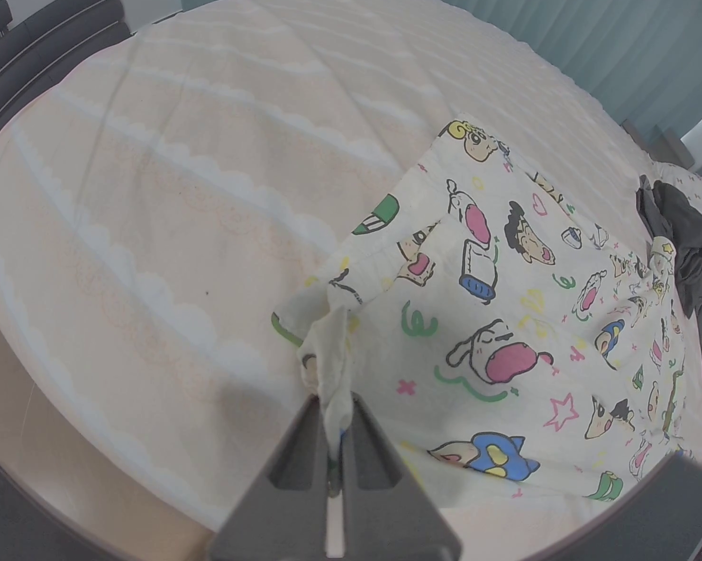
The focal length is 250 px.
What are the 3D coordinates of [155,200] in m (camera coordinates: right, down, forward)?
(-0.115, -0.047, 0.114)

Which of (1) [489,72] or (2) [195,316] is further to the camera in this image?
(1) [489,72]

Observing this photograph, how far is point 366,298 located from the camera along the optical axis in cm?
11.8

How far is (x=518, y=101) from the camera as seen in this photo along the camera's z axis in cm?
28.6

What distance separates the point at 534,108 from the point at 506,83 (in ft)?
0.214

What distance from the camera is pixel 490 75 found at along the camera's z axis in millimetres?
300

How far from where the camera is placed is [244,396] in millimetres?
96

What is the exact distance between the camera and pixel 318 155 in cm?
15.0

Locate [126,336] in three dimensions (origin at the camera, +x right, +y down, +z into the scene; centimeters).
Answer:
(-10.7, 2.9, 9.0)

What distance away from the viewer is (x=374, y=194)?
0.484ft

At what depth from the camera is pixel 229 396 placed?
3.74 inches

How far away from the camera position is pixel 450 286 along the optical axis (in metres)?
0.130

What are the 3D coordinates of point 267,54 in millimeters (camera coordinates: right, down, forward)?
(-85, -239, 189)

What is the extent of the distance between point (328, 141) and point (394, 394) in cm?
16.1

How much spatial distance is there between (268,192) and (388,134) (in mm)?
109

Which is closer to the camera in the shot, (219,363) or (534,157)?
(219,363)

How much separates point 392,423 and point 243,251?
0.359 ft

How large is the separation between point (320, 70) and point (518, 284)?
0.247 m

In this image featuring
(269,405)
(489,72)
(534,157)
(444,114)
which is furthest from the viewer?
(489,72)

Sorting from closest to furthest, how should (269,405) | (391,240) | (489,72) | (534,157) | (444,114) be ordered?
(269,405)
(391,240)
(444,114)
(534,157)
(489,72)

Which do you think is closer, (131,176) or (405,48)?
(131,176)

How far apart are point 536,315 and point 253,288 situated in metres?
0.167

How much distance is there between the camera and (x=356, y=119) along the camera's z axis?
167 millimetres
